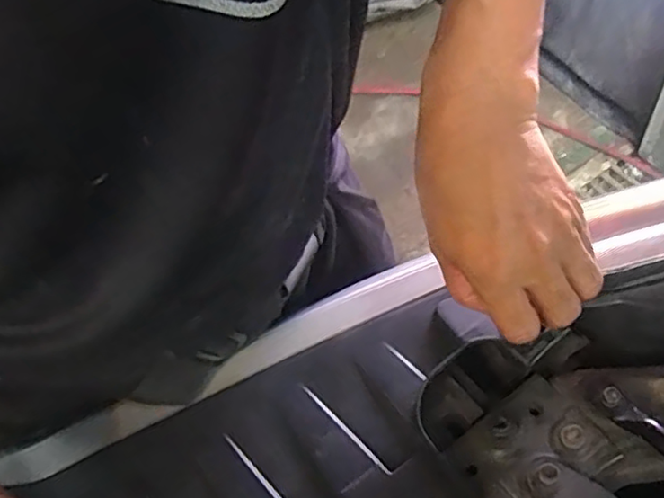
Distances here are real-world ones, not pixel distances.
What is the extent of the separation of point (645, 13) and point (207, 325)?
5.208 feet

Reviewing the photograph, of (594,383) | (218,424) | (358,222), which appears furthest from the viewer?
(358,222)

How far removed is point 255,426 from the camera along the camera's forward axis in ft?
1.280

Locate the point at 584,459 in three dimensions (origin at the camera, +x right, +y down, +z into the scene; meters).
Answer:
(0.151, 0.127, 0.333)

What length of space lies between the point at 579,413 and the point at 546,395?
0.076 ft

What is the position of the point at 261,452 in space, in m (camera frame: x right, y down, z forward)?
(-0.043, 0.128, 0.378)

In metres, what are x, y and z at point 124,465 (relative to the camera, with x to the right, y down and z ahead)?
(-0.126, 0.137, 0.393)

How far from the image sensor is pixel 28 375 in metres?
0.351

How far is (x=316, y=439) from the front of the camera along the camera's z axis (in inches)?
14.74

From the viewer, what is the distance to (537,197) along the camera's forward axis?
30.6cm

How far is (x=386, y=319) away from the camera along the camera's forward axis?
0.413 metres

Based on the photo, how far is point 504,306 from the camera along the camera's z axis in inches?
12.05

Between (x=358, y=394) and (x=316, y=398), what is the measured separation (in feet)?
0.088

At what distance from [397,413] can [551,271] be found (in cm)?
13.1

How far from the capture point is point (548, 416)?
1.156 ft

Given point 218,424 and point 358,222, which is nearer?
point 218,424

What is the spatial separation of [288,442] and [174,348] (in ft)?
0.297

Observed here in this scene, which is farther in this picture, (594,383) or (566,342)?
(566,342)

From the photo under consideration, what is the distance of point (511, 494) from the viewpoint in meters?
0.329

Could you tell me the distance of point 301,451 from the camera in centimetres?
37.2

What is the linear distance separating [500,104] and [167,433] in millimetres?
285

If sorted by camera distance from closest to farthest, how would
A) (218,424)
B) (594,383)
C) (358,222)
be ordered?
(594,383)
(218,424)
(358,222)
